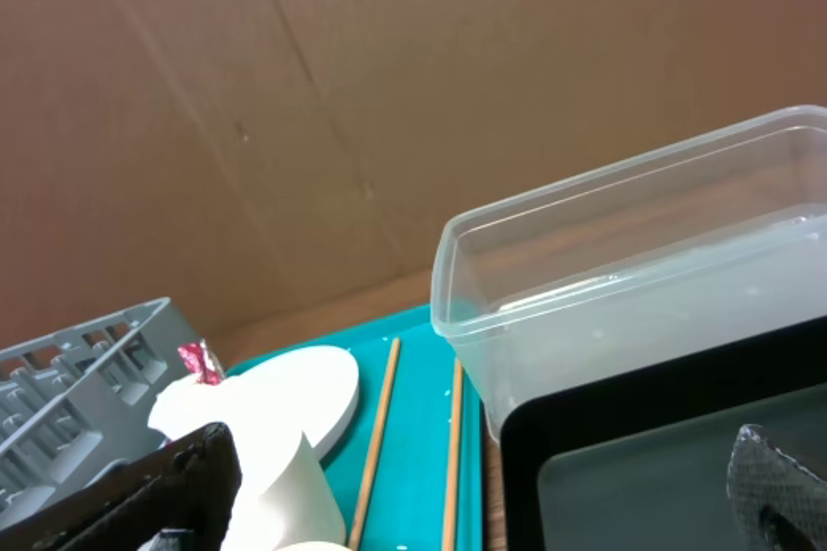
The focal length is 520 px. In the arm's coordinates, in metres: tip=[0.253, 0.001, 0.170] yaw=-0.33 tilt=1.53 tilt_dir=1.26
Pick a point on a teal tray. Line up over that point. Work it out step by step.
Teal tray: pixel (410, 486)
Where the gripper would land: below the picture
Offset right in the picture ≈ -0.114 m
Offset up in the picture ≈ 0.166 m
Picture right, in the arm's axes = (cos(yaw), sin(yaw)) = (cos(-0.33), sin(-0.33)) = (0.946, -0.324)
Picture up, in the arm's axes = (-sin(yaw), cos(yaw)) = (0.324, 0.946)
Move = offset right * picture right + offset up * picture up = -0.114 * (0.946, -0.324) + 0.166 * (0.324, 0.946) = (-0.054, 0.194) m
Target = tip + move = (0.253, 0.001) + (-0.054, 0.194) = (0.199, 0.195) m
Distance to move = sqrt((-0.054)^2 + 0.194^2) = 0.201 m
Lined up before the move (within 0.02 m)? 0.201 >= 0.02, so no
